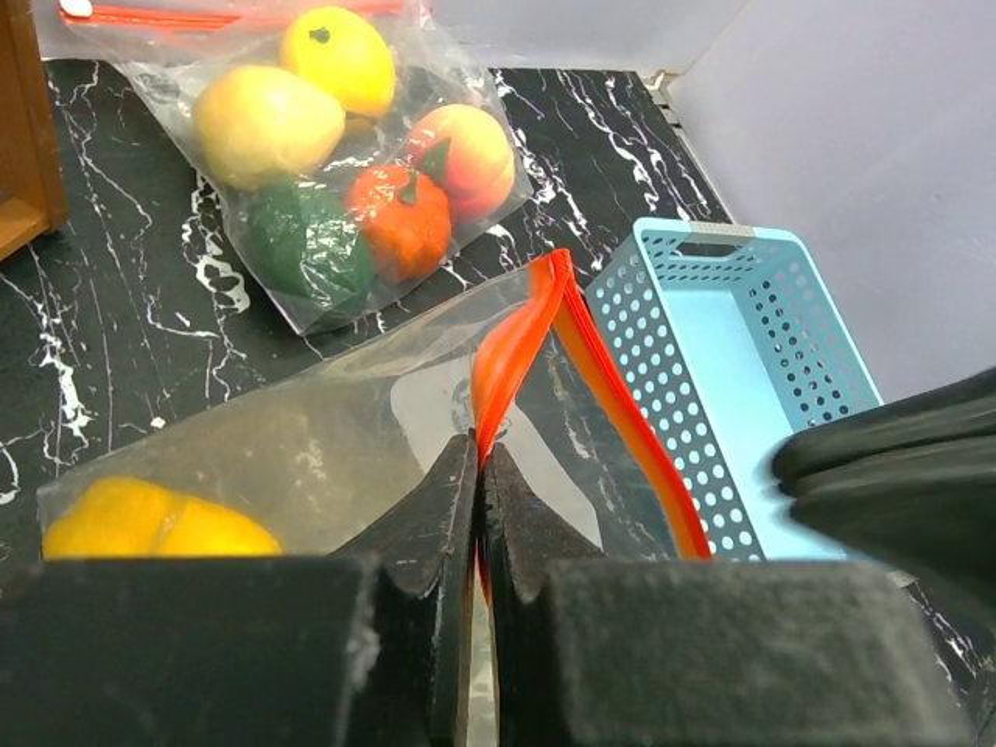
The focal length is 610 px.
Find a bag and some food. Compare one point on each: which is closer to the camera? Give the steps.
Bag: pixel (347, 136), depth: about 39.6 cm
Food: pixel (265, 123), depth: about 35.6 cm
Depths: 35.6 < 39.6
Closer: food
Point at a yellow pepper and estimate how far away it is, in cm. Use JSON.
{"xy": [126, 517], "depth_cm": 24.9}
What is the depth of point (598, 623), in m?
0.03
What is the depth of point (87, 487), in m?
0.27
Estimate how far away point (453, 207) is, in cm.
42.5
